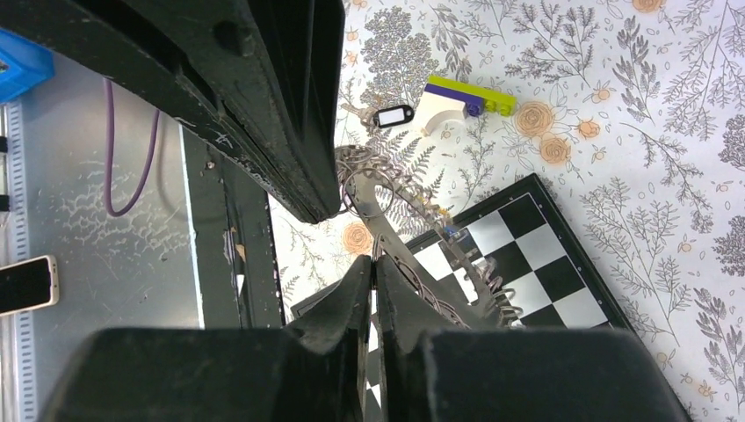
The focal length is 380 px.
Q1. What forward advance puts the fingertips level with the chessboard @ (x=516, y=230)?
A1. Approximately 15.5 centimetres.

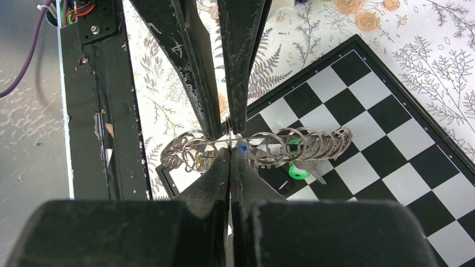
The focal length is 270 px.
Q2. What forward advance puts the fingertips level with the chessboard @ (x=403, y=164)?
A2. Approximately 7.3 centimetres.

